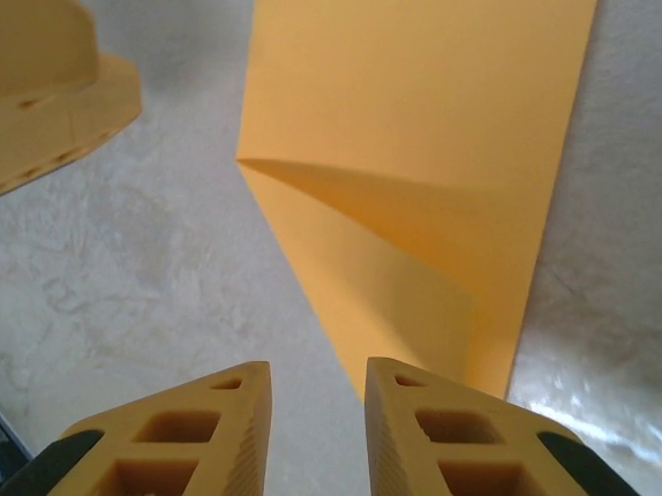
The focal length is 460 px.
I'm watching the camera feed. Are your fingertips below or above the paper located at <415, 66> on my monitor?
Below.
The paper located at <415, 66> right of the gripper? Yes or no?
Yes.
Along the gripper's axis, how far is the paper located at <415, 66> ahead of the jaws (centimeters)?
5.5 centimeters.
